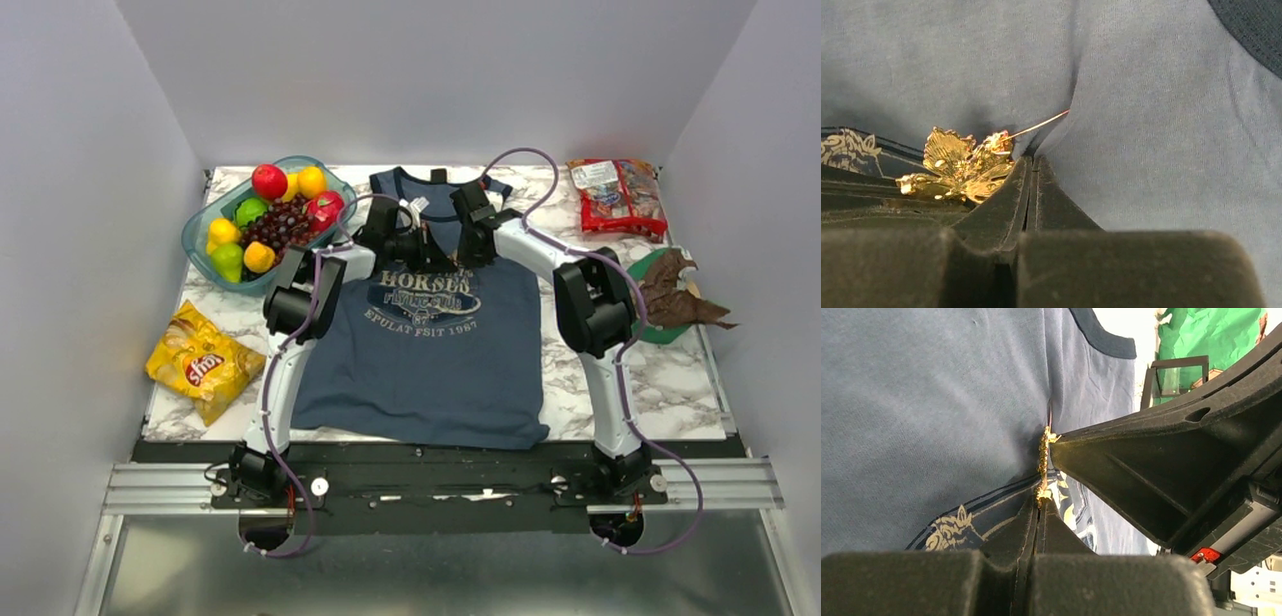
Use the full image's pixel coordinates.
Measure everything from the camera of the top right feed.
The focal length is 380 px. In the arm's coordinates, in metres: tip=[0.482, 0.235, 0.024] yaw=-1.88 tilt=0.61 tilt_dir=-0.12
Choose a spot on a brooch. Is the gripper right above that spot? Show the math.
Brooch: pixel (958, 167)
Where the gripper would land: (1035, 162)
Gap right in the picture ≈ -0.027 m
Gap up in the picture ≈ 0.003 m
Picture right, in the arm's axes = (cos(yaw), sin(yaw)) = (cos(-1.88), sin(-1.88)) = (-0.304, -0.953)
Picture up, in the arm's axes = (-sin(yaw), cos(yaw)) = (0.953, -0.304)
Move = gap right · picture right + gap up · picture up = -0.027 · (-0.304, -0.953) + 0.003 · (0.953, -0.304) = (0.011, 0.025) m
Goal = tip + move = (0.482, 0.235) + (0.011, 0.025) = (0.493, 0.260) m
Length of the move = √(0.011² + 0.025²) = 0.027 m
Lined up (within 0.02 m)? 0.027 ≥ 0.02, so no
